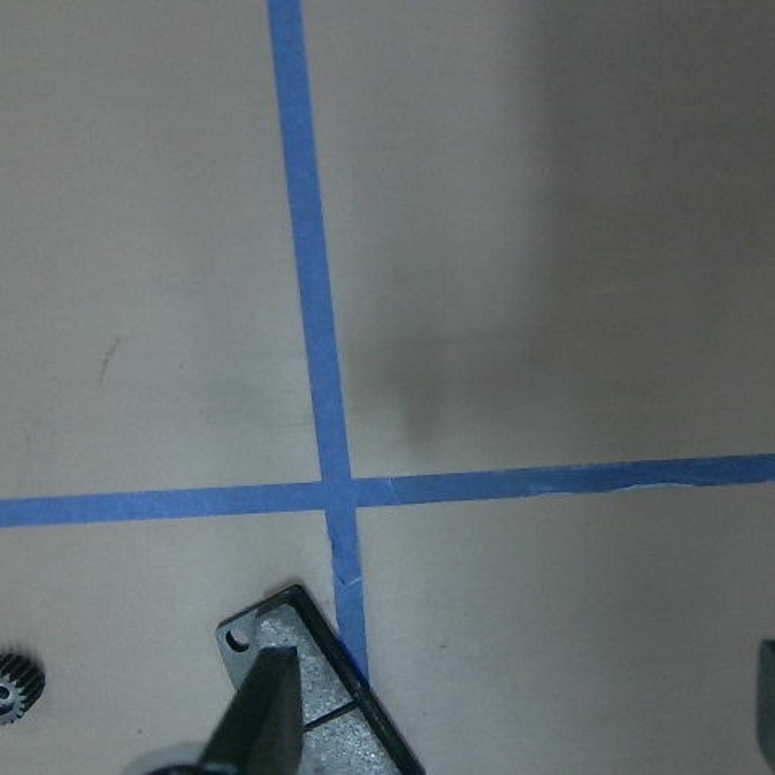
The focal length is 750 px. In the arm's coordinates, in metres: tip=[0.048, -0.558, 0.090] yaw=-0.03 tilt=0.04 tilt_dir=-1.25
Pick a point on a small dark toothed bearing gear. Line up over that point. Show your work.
Small dark toothed bearing gear: at (7, 685)
Spot straight below the gripper: (501, 517)
Offset right in the picture ≈ -0.170 m
Offset up in the picture ≈ -0.054 m
Picture right, in the arm's axes = (cos(yaw), sin(yaw)) = (cos(-0.03), sin(-0.03)) = (1.000, -0.030)
Picture up, in the arm's axes = (-sin(yaw), cos(yaw)) = (0.030, 1.000)
Move = offset right × picture right + offset up × picture up = -0.170 × (1.000, -0.030) + (-0.054) × (0.030, 1.000) = (-0.172, -0.049) m
New position = tip + move = (0.048, -0.558) + (-0.172, -0.049) = (-0.124, -0.607) m
Distance to move = √((-0.172)² + (-0.049)²) = 0.179 m
Lined up already (within 0.02 m)? 0.179 ≥ 0.02, so no
